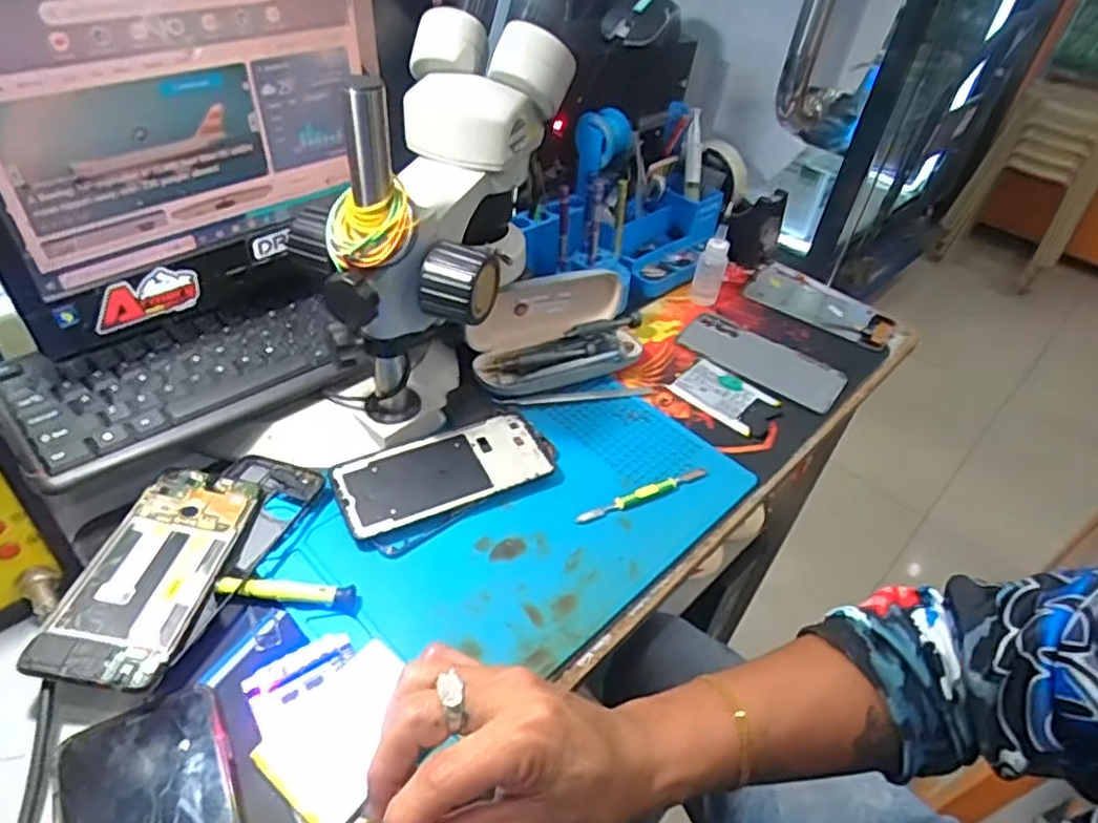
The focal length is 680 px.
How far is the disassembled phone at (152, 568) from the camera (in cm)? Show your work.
Opposite edges: (235, 480), (76, 683)
Physical size across the line of sight ≈ 16.1 cm
Size in pixels = √((235 - 76)² + (683 - 480)²) = 258 px
Distance from the camera = focal length · physical size / size in pixels = 680 · 16.1 / 258 = 42.4 cm
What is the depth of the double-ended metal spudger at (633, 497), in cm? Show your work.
Opposite edges: (576, 522), (705, 470)
Physical size across the line of sight ≈ 10.9 cm
Size in pixels = √((705 - 576)² + (522 - 470)²) = 139 px
Distance from the camera = focal length · physical size / size in pixels = 680 · 10.9 / 139 = 53.3 cm
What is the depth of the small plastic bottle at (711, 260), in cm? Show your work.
Opposite edges: (723, 223), (700, 306)
Physical size across the line of sight ≈ 9.0 cm
Size in pixels = √((723 - 700)² + (306 - 223)²) = 86 px
Distance from the camera = focal length · physical size / size in pixels = 680 · 9.0 / 86 = 71.2 cm
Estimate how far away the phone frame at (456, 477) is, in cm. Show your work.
Opposite edges: (340, 509), (546, 440)
Physical size across the line of sight ≈ 16.7 cm
Size in pixels = √((546 - 340)² + (509 - 440)²) = 217 px
Distance from the camera = focal length · physical size / size in pixels = 680 · 16.7 / 217 = 52.3 cm
